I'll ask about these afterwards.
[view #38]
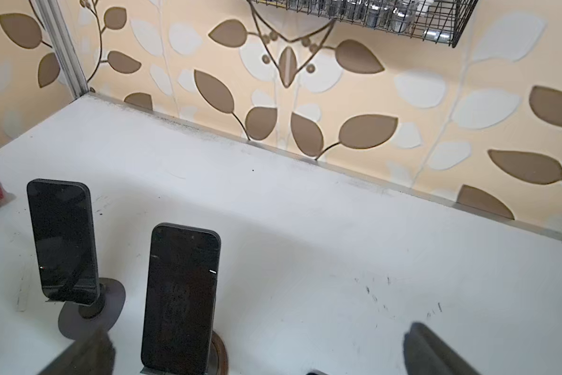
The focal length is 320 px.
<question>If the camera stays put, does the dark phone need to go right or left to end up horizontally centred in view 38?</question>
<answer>right</answer>
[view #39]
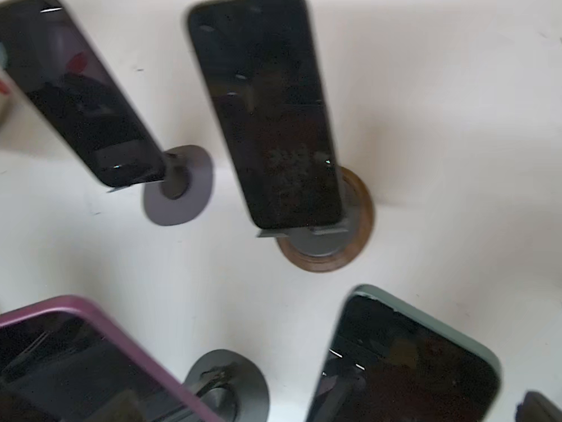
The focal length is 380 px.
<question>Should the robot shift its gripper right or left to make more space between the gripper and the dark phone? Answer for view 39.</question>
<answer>left</answer>
